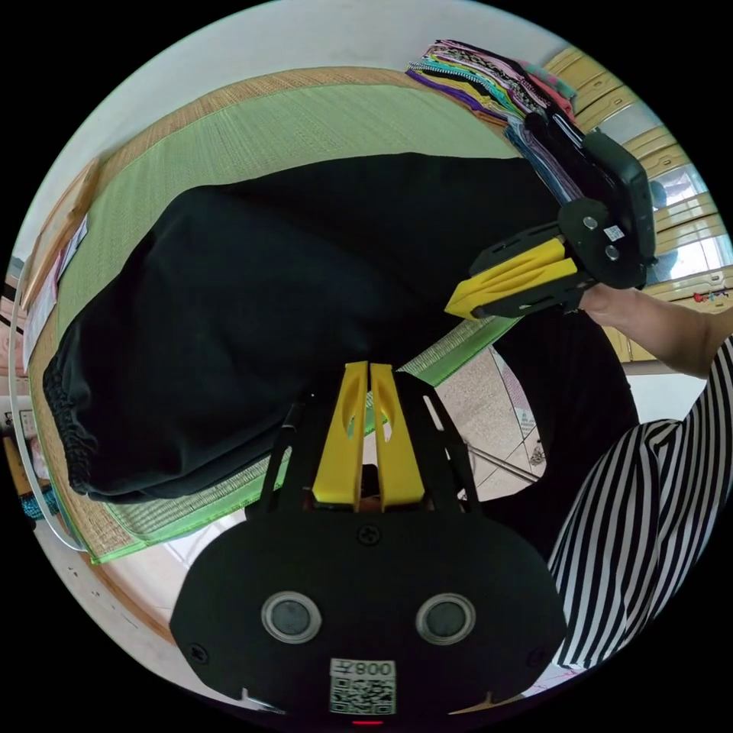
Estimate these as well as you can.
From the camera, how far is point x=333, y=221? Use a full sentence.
The camera is separated from point x=333, y=221 by 20.0cm.
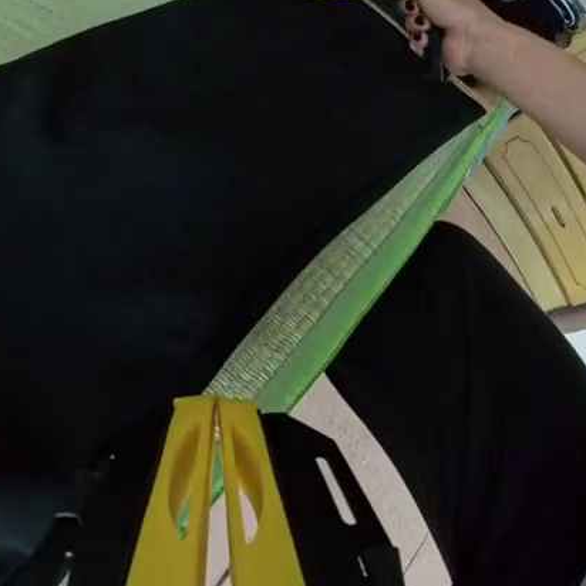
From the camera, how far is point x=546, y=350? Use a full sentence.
The camera is separated from point x=546, y=350 by 33.6cm.
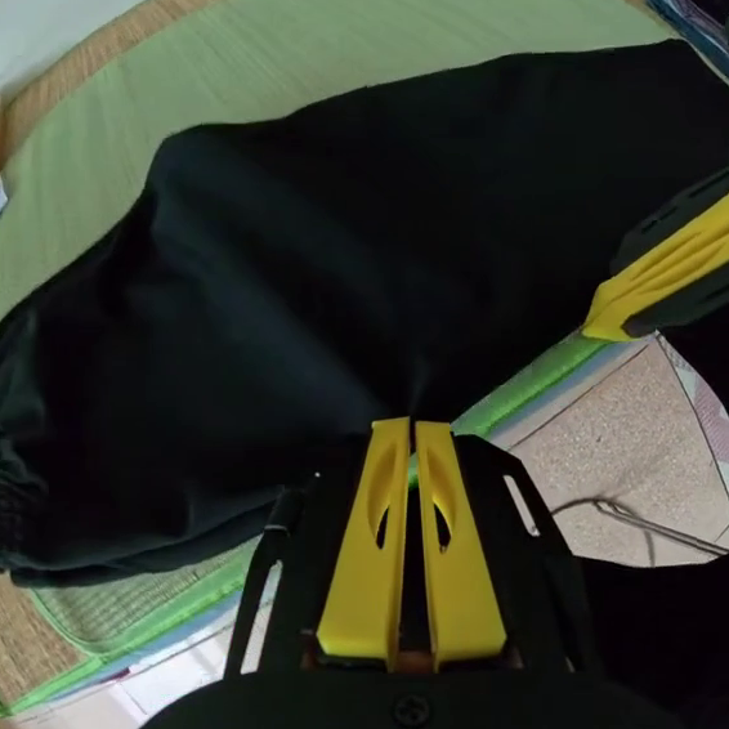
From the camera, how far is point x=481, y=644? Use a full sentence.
The camera is separated from point x=481, y=644 by 5.0cm.
